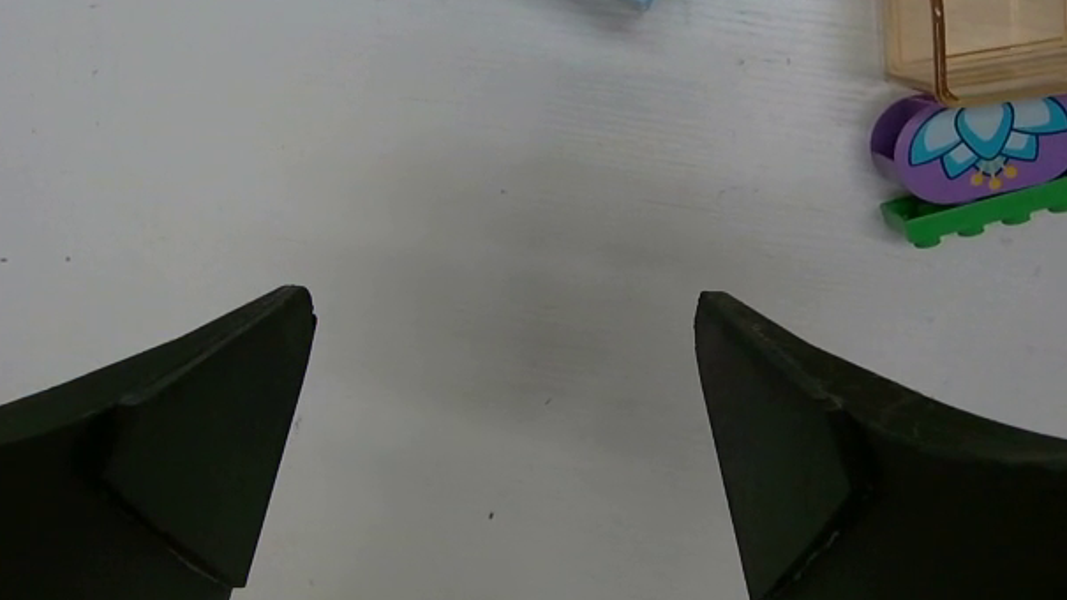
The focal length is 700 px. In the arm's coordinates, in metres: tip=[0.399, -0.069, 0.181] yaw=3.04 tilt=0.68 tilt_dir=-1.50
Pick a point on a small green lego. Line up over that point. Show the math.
Small green lego: pixel (923, 221)
Where the gripper would land: (567, 185)
Gap right in the image ≈ 0.138 m
Gap up in the image ≈ -0.005 m
Image right, in the arm's axes = (cos(yaw), sin(yaw)) = (cos(3.04), sin(3.04)) = (-0.995, 0.101)
Image up, in the arm's axes = (-sin(yaw), cos(yaw)) = (-0.101, -0.995)
Move = gap right * image right + gap up * image up = 0.138 * (-0.995, 0.101) + (-0.005) * (-0.101, -0.995) = (-0.137, 0.019) m
New position = tip + move = (0.399, -0.069) + (-0.137, 0.019) = (0.262, -0.050) m
Distance to move = sqrt((-0.137)^2 + 0.019^2) = 0.138 m
Lined up before the move (within 0.02 m)? 0.138 >= 0.02, so no
